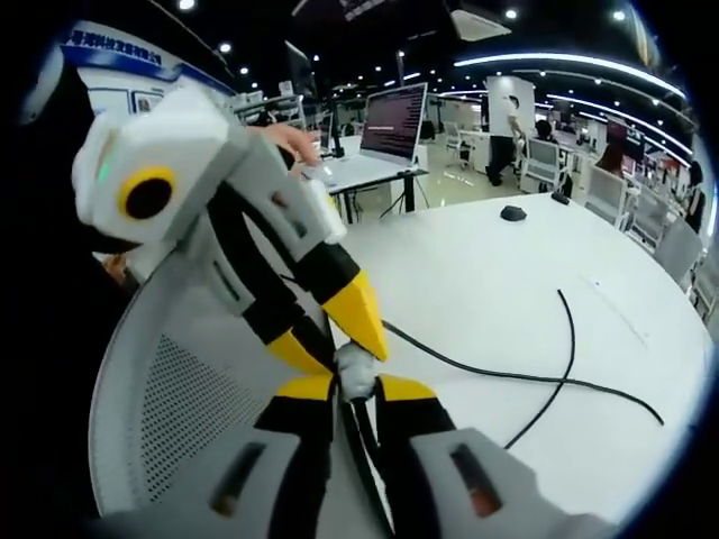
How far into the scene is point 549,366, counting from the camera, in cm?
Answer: From where the picture was taken, point 549,366 is about 24.6 cm away.
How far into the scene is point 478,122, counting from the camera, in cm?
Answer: From where the picture was taken, point 478,122 is about 384.7 cm away.
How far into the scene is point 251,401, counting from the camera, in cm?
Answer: From where the picture was taken, point 251,401 is about 26.7 cm away.
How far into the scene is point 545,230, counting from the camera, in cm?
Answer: From where the picture was taken, point 545,230 is about 54.5 cm away.
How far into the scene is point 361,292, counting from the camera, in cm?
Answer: From where the picture was taken, point 361,292 is about 10.4 cm away.
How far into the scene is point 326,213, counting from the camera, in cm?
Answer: From where the picture was taken, point 326,213 is about 10.2 cm away.
